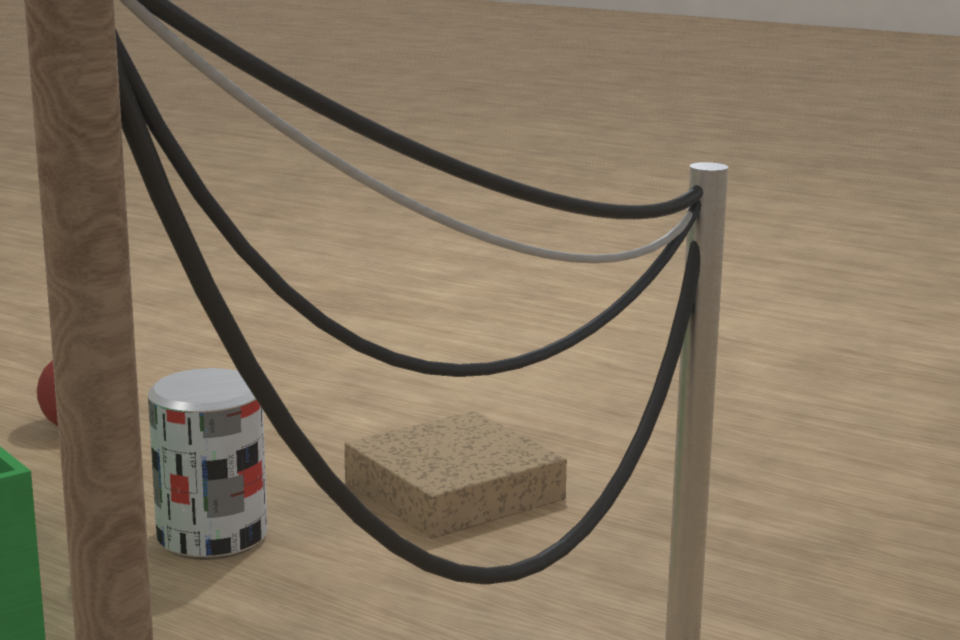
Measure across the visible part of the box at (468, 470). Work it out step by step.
Actual span ≈ 13.5 cm
Edges: (366, 495), (549, 451)
Span in the image = √((549 − 366)² + (495 − 451)²) = 188 px
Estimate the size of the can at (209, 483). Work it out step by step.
Actual span ≈ 12.6 cm
Edges: (203, 368), (214, 558)
Span in the image = √((214 − 203)² + (558 − 368)²) = 190 px
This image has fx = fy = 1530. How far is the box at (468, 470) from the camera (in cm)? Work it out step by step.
Distance = focal length × actual span ÷ span in the image = 1530 × 13.5 ÷ 188 = 109.9 cm
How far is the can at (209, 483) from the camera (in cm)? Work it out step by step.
Distance = focal length × actual span ÷ span in the image = 1530 × 12.6 ÷ 190 = 101.5 cm
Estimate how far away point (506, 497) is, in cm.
106.5
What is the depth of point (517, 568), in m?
0.66
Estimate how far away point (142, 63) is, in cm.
312.9
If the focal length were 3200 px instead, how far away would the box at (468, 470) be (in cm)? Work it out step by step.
Distance = focal length × actual span ÷ span in the image = 3200 × 13.5 ÷ 188 = 229.8 cm
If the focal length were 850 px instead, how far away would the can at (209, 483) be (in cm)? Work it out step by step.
Distance = focal length × actual span ÷ span in the image = 850 × 12.6 ÷ 190 = 56.4 cm
